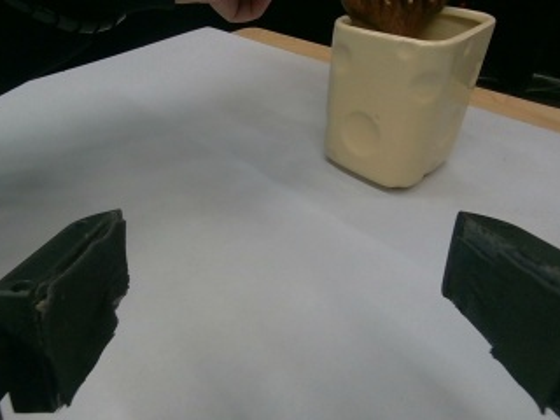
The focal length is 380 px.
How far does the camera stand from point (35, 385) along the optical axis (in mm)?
61

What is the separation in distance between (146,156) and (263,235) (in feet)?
0.478

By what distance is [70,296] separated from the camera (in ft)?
0.211

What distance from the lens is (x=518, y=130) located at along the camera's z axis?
361 millimetres

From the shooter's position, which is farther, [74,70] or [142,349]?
[74,70]

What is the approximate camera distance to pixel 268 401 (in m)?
0.176

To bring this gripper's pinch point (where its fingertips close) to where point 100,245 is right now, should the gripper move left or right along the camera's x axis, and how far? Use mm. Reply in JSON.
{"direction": "left", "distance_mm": 35}

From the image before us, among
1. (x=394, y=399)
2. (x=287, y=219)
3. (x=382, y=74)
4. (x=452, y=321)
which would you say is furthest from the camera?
(x=287, y=219)

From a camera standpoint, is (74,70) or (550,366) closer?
(550,366)

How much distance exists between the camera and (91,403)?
17.3 cm

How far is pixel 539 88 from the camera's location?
5.625 feet

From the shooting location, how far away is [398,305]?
21.7cm

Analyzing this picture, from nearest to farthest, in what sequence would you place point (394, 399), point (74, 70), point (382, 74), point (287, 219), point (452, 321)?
point (394, 399) < point (452, 321) < point (382, 74) < point (287, 219) < point (74, 70)

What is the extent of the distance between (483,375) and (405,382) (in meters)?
0.038

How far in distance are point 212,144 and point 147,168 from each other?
6.3 centimetres

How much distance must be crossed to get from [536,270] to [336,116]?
0.741ft

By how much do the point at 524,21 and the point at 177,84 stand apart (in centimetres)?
153.1

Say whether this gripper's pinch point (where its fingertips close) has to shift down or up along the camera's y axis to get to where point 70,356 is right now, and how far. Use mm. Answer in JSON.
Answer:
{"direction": "down", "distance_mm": 20}

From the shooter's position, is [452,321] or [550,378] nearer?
[550,378]

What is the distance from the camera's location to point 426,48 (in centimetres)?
21.9

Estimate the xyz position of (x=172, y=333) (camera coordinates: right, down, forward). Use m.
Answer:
(-0.058, 0.067, 0.201)

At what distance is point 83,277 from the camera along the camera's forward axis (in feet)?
0.224

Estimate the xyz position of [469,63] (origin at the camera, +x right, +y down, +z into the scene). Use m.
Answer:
(0.118, -0.092, 0.248)

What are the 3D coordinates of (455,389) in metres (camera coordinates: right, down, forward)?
(0.081, 0.083, 0.183)

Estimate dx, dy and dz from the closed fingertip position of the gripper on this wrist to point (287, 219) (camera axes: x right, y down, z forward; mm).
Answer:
(6, 0, 157)

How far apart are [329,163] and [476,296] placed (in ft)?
0.796

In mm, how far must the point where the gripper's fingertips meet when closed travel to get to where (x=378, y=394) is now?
114
